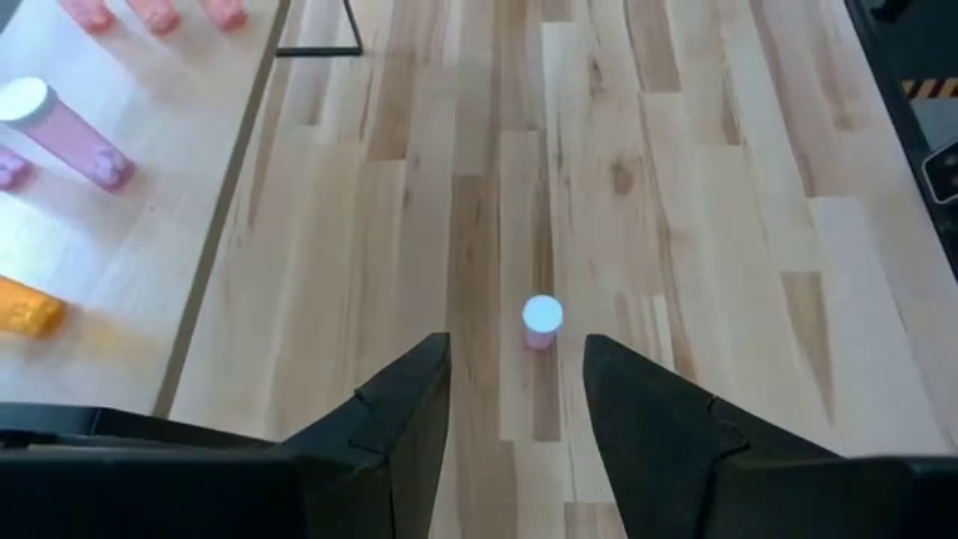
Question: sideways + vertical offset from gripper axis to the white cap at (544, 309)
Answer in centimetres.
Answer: It's 3.1 cm right and 7.9 cm down.

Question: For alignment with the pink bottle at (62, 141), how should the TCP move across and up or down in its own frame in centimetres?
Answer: Correction is 30.8 cm left and 2.7 cm up.

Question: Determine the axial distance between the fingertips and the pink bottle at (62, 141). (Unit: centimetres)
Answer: Still 25.2 cm.

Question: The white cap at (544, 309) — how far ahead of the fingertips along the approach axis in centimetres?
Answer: Around 20.4 cm to go.

